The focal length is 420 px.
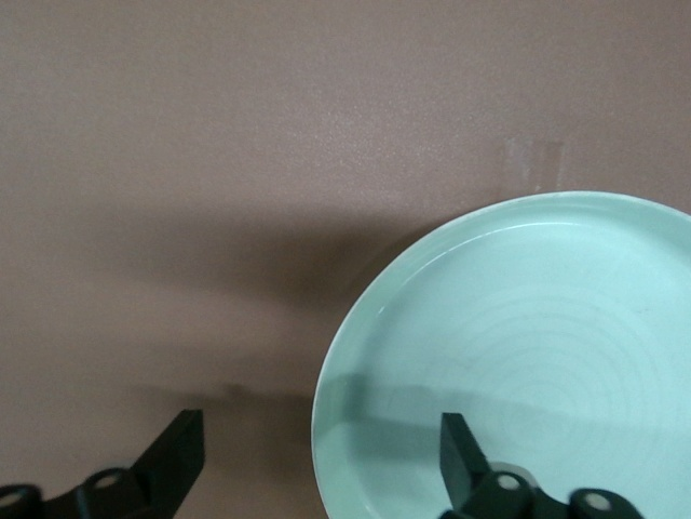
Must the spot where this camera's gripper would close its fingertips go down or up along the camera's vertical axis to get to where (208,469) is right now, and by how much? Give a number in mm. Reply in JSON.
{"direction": "down", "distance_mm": 27}

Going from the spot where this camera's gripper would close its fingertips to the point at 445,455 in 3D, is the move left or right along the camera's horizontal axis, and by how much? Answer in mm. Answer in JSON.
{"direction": "right", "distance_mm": 43}

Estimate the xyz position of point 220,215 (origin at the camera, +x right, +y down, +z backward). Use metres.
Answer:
(-0.050, -0.019, -0.163)

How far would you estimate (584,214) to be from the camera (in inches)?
6.08

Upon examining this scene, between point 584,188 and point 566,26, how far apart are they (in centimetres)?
5.8

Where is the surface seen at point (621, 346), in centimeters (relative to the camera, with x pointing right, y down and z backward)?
(10.8, 3.3, -16.5)

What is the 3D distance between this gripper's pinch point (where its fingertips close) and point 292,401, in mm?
18

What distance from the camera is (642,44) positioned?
14.9 centimetres

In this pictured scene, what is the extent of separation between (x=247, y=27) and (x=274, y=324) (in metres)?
0.113

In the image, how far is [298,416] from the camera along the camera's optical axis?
176 mm

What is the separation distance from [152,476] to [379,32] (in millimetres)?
161

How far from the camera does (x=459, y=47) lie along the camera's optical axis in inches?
5.94

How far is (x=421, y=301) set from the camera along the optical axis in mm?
164

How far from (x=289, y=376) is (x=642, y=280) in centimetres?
14.4

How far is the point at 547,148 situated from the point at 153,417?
193mm

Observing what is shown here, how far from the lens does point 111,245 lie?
0.545ft

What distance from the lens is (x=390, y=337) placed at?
6.56 inches

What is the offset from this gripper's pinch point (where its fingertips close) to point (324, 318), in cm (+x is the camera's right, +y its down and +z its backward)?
(0.0, -4.0, -0.5)

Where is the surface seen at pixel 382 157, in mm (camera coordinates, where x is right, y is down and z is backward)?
(13, -40, -158)

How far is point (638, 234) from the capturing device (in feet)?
0.506

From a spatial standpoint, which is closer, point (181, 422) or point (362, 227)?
point (181, 422)

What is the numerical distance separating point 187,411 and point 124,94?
0.392ft

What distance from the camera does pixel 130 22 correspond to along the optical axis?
15.2 centimetres

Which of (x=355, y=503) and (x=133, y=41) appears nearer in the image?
(x=133, y=41)

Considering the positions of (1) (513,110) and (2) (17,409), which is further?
(2) (17,409)
